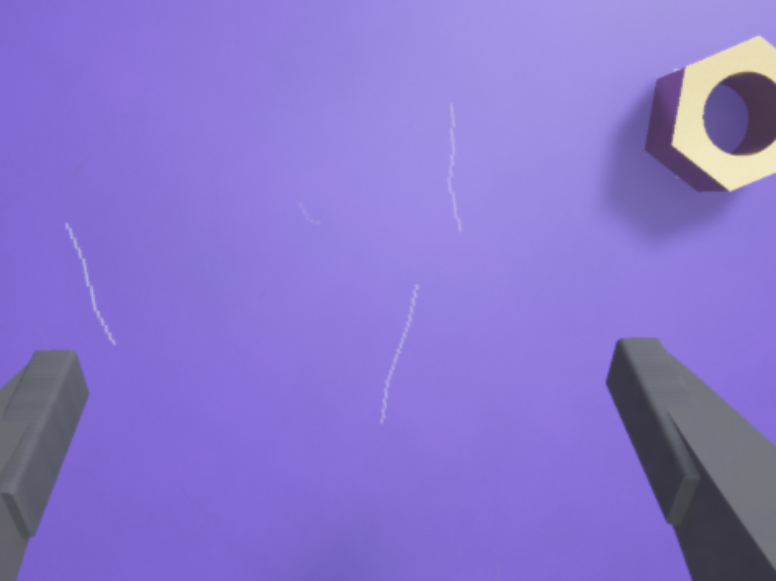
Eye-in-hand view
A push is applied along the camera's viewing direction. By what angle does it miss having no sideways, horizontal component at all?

7°

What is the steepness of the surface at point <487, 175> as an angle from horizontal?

0°

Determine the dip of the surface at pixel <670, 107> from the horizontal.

89°

